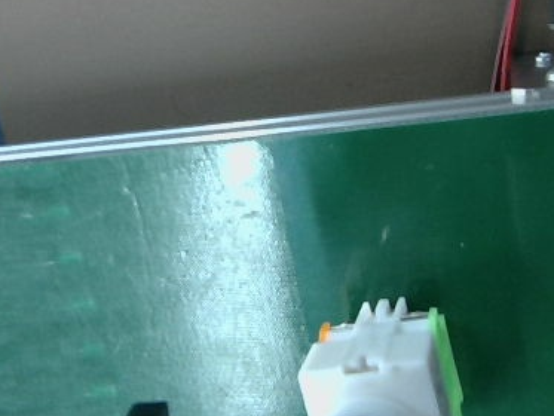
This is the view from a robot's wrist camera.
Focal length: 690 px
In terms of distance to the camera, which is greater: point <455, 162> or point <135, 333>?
Point <135, 333>
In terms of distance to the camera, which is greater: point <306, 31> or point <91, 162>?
Point <306, 31>
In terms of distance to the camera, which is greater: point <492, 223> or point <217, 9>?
Point <217, 9>
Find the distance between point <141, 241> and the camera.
7.8 inches
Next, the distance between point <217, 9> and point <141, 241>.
3.6 inches
